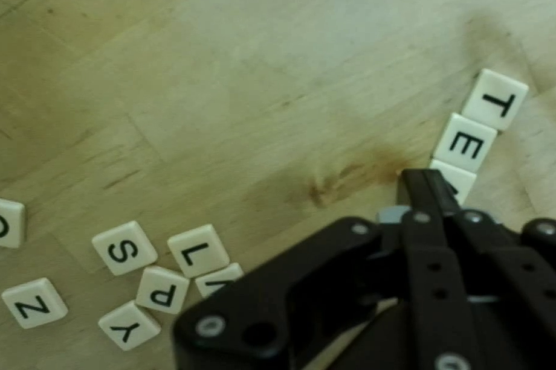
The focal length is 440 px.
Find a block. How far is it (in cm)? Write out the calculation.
Location: (36, 305)
Opposite edges: (10, 311), (58, 295)
Apparent size = √((58 - 10)² + (311 - 295)²) = 51 px
Physical size ≈ 2.1 cm
Distance from the camera = focal length × physical size / apparent size = 440 × 2.1 / 51 = 18.1 cm
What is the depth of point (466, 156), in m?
0.170
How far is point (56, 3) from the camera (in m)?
0.147
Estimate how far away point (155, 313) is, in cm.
19.0
